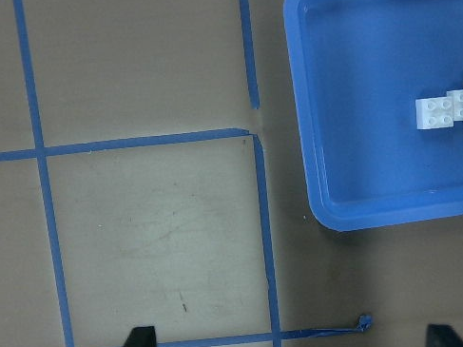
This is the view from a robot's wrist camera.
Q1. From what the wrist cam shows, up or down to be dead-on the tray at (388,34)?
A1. Nudge it up.

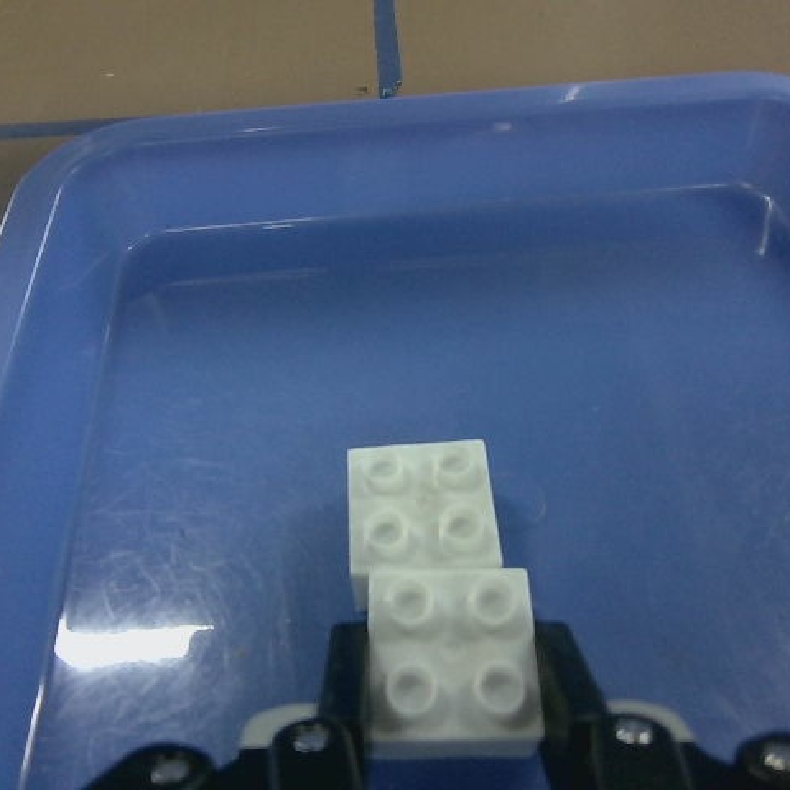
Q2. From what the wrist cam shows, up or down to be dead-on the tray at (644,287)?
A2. Nudge it up.

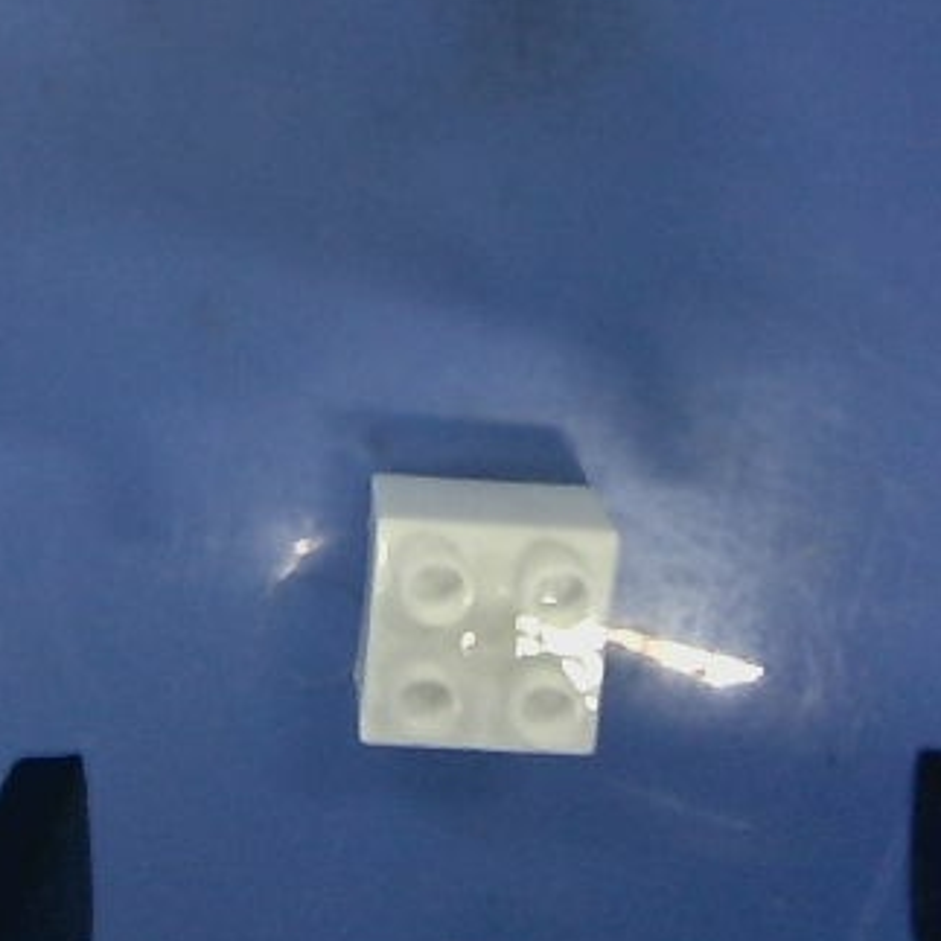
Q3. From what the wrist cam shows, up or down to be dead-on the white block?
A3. Nudge it up.

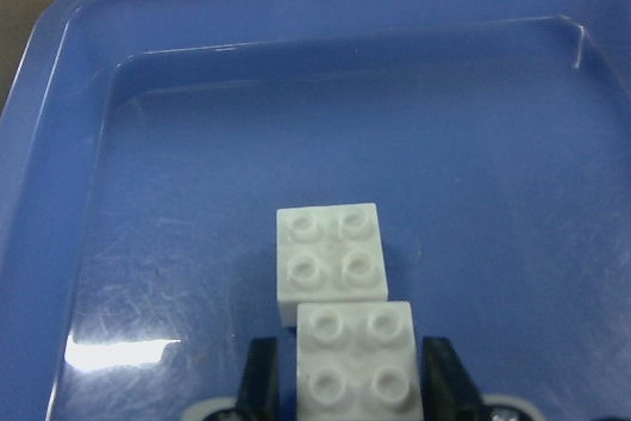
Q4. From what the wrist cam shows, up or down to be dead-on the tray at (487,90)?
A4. Nudge it up.

